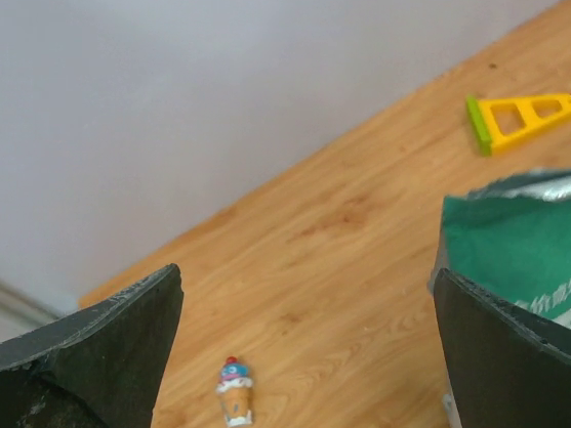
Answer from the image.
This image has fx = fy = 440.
less depth (the point at (220, 47) vs the point at (564, 265)): The point at (564, 265)
nearer item, the point at (490, 206) vs the point at (552, 83): The point at (490, 206)
the point at (328, 92) depth (from camera): 66.6 centimetres
range to the point at (191, 243): 70.5 centimetres
depth at the point at (55, 70): 50.7 centimetres
d(the point at (564, 265), the point at (552, 83)): 58.4 centimetres
